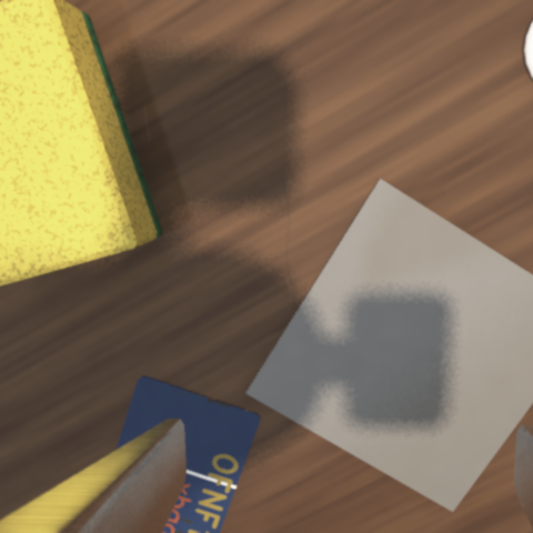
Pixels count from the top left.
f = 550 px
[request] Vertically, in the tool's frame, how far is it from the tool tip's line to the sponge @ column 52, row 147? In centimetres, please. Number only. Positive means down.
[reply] -6.8
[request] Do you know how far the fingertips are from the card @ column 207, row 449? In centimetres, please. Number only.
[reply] 13.6
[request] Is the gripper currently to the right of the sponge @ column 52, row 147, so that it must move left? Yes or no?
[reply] Yes.
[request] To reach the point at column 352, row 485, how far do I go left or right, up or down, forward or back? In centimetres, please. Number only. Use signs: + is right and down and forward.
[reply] [+0.1, +7.5, +11.0]
